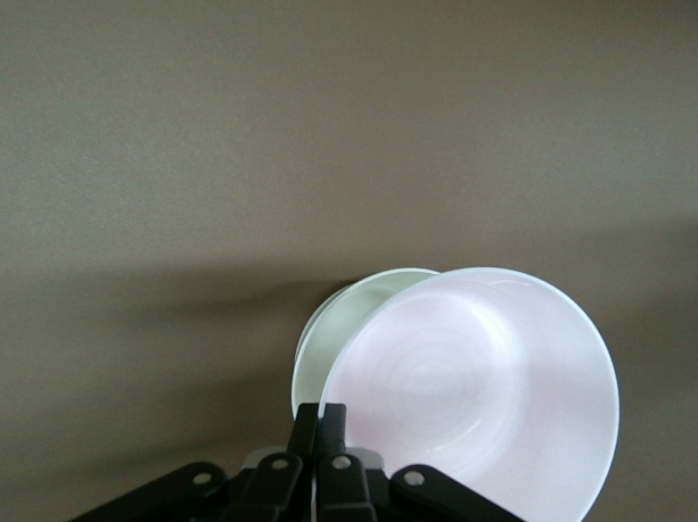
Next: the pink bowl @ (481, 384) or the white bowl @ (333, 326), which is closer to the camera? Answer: pink bowl
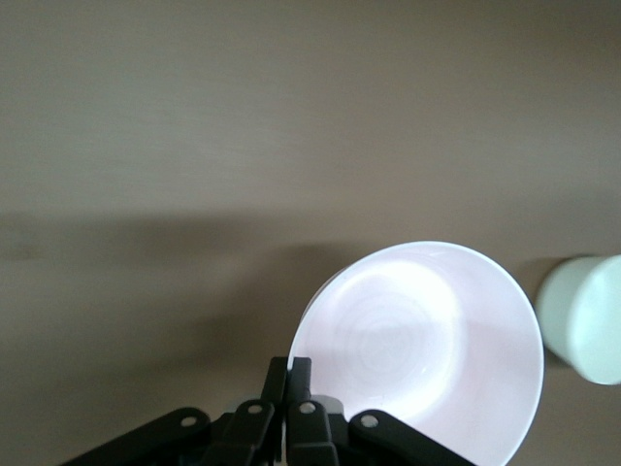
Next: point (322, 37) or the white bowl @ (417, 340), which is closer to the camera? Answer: white bowl @ (417, 340)
